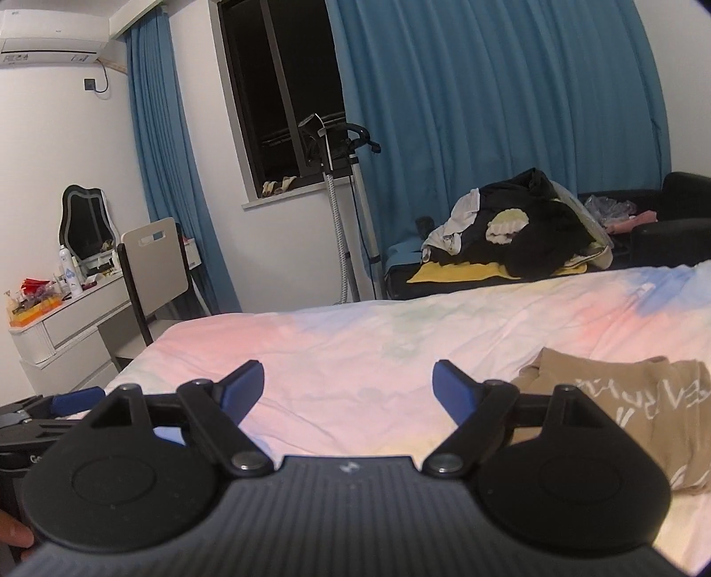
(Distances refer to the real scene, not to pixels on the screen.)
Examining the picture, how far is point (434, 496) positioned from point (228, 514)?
34mm

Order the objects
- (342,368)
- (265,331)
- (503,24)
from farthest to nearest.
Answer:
(503,24), (265,331), (342,368)

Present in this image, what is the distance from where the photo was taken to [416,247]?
1.41m

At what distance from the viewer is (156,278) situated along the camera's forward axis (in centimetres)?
119.7

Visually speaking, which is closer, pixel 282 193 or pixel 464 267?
pixel 464 267

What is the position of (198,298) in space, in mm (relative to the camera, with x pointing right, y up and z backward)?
(-910, -66, -1871)

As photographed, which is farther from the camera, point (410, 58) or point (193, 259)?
point (193, 259)

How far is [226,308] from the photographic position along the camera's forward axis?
1.99 meters

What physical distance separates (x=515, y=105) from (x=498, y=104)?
0.08 metres

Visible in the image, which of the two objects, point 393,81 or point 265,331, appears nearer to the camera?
point 265,331

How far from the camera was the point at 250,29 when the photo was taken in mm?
1462

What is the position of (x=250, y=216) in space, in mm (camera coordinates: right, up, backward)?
(-565, 405, -1821)

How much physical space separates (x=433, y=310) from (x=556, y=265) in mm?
642

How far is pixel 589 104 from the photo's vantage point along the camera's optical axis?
1069mm

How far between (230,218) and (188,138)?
58.0cm

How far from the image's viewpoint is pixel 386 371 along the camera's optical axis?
471mm

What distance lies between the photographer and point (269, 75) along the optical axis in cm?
158.0

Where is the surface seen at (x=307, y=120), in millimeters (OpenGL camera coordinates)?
(-158, 644, -1163)

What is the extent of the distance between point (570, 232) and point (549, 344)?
2.540 feet

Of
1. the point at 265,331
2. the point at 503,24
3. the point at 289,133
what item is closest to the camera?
the point at 265,331

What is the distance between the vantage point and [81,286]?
113.1cm

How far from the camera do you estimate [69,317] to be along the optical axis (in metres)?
0.99

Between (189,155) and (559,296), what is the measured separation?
196.7 cm
